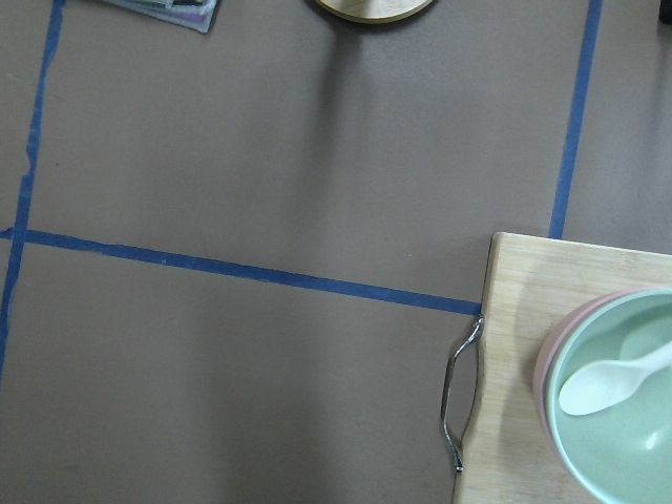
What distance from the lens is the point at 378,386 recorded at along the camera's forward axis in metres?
0.367

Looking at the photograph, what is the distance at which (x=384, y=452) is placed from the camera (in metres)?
0.368

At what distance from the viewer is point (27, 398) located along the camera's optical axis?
1.215 ft

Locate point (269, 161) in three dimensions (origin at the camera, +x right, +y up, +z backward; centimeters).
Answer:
(-5.1, 6.7, -36.7)

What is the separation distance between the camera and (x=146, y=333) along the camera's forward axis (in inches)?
14.52

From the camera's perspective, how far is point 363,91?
366mm

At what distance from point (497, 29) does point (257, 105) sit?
0.618ft

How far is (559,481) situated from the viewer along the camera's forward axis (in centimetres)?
35.3

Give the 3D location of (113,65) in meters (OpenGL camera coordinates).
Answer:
(-0.169, 0.140, -0.368)

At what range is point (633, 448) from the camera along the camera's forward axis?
1.055ft

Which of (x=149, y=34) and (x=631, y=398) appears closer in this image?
(x=631, y=398)

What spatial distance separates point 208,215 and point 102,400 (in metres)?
0.163

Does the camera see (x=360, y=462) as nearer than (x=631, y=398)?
No

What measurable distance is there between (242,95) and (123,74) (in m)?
0.092

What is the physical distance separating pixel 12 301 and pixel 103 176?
0.119m

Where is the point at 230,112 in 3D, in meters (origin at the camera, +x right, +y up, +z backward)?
(-0.081, 0.104, -0.367)

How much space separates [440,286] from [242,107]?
0.661 feet

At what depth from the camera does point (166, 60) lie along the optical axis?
1.204ft

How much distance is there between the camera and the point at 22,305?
0.370 m

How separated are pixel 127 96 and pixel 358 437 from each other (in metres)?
0.312
